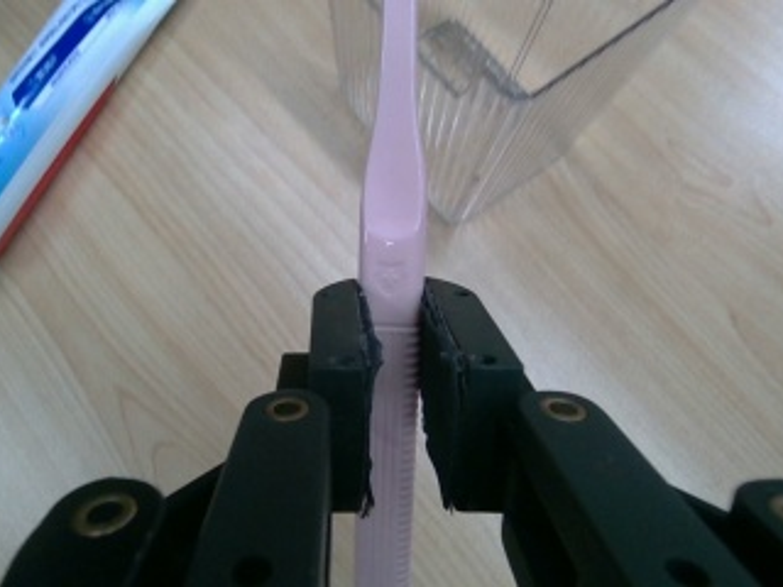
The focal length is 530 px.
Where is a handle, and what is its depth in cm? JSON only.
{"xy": [395, 157], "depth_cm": 9.9}
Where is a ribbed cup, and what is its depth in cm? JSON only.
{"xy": [510, 99], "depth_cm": 15.2}
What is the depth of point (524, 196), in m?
0.259
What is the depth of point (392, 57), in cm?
10.7
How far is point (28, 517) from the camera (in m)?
0.224
